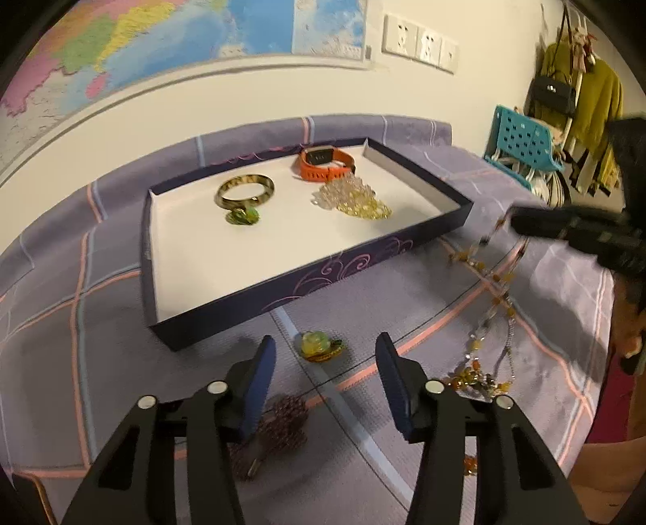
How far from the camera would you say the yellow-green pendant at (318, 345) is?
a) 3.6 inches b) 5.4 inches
b
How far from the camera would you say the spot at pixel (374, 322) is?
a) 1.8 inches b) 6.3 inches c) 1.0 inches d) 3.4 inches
b
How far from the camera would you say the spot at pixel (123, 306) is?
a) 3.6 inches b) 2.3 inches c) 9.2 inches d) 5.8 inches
d
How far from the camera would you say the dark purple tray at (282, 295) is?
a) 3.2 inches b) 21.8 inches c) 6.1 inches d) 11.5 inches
c
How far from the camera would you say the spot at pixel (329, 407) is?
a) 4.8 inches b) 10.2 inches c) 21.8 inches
a
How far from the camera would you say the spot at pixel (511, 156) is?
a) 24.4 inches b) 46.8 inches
a
